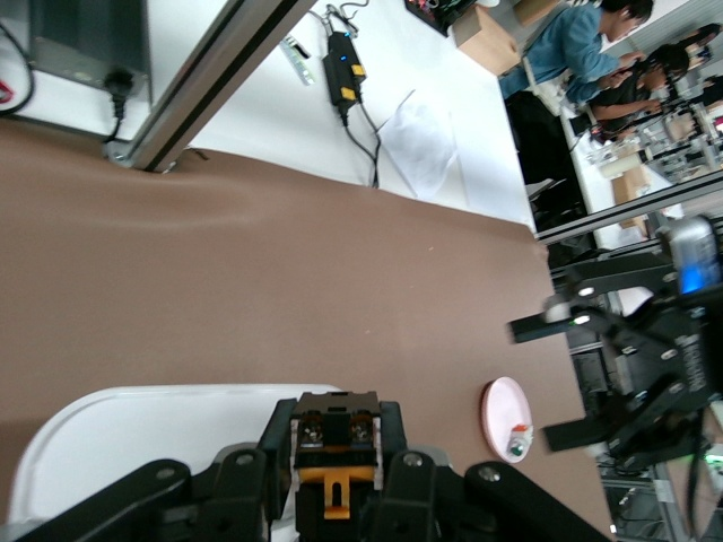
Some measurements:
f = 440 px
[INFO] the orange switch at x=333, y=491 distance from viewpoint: 0.13m.
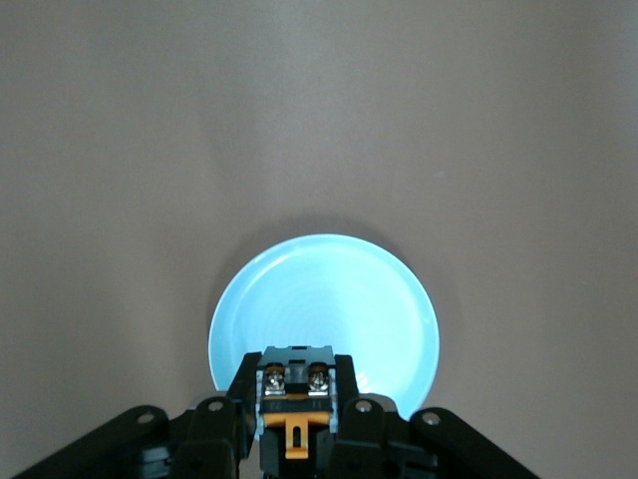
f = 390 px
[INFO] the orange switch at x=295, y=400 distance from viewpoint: 0.14m.
